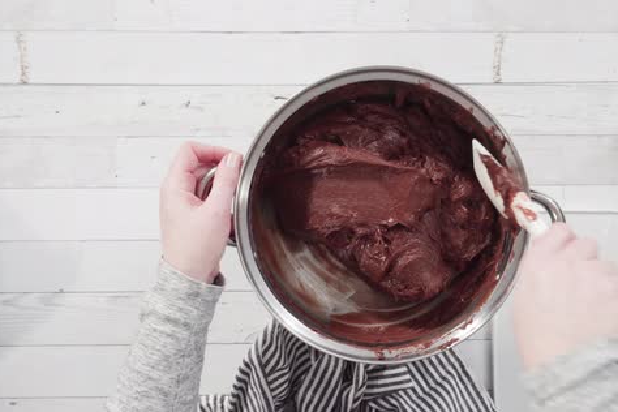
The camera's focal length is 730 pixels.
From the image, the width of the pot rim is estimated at 10 inches.
